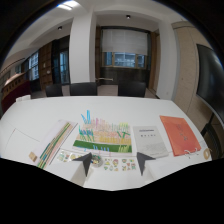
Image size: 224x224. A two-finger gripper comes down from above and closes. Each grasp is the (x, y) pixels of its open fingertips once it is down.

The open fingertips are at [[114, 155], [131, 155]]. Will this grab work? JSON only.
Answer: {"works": false, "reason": "misses"}

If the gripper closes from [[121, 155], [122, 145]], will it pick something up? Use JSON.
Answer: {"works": true}

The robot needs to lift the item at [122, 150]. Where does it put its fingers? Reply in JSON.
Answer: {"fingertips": [[115, 150], [130, 150]]}

